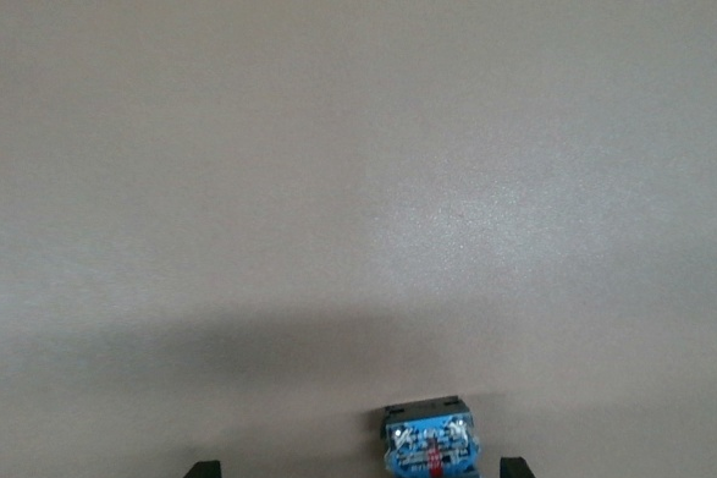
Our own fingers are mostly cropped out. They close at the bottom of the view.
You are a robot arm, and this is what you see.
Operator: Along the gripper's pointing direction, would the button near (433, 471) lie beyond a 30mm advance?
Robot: no
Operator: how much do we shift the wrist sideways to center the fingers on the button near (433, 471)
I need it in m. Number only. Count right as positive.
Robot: 0.026
